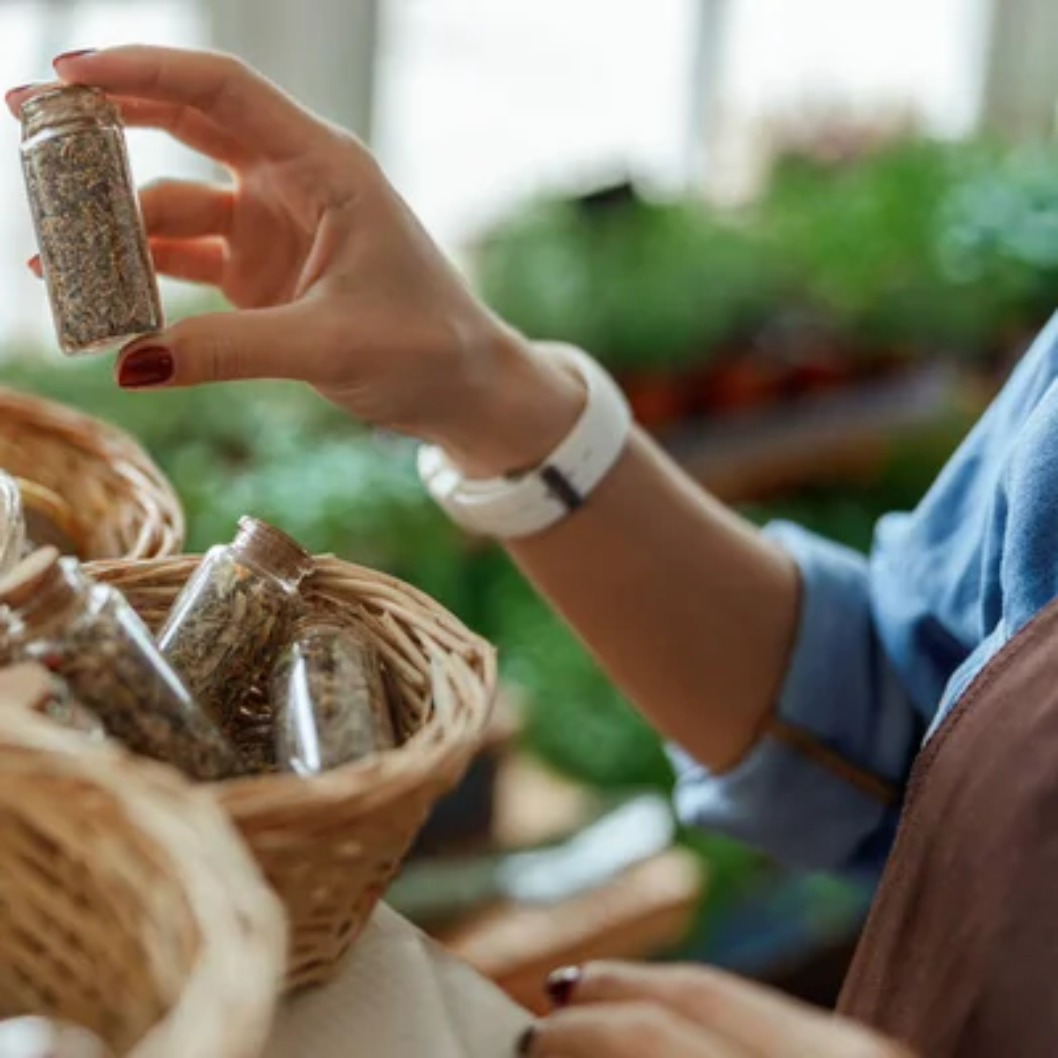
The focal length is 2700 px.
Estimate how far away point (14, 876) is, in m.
0.62
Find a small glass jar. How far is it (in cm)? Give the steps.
Pixel: (88, 220)
Opposite edges: (62, 85), (112, 347)
Size in the image = sqrt((112 - 62)^2 + (347 - 85)^2) = 267 px
Physical size: about 7.9 cm
Depth = focal length * physical size / size in the image = 2700 * 7.9 / 267 = 79.9 cm
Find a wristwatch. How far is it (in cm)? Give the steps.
Pixel: (543, 480)
Opposite edges: (453, 519), (630, 413)
Size in the image = sqrt((630 - 453)^2 + (519 - 413)^2) = 206 px
Physical size: about 7.1 cm
Depth = focal length * physical size / size in the image = 2700 * 7.1 / 206 = 93.1 cm
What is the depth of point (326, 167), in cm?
85.2
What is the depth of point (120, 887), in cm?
59.9
